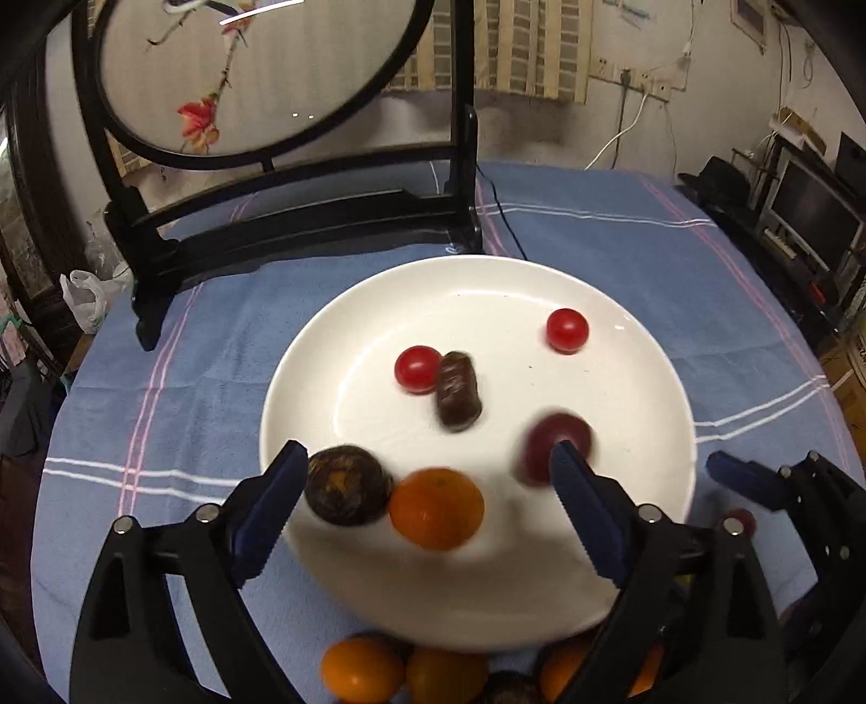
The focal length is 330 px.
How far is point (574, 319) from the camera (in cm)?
21.1
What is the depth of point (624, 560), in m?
0.057
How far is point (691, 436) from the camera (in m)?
0.147
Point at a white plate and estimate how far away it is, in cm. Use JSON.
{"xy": [638, 347], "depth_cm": 20.1}
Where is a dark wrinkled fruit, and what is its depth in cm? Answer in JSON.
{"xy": [458, 395], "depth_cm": 17.0}
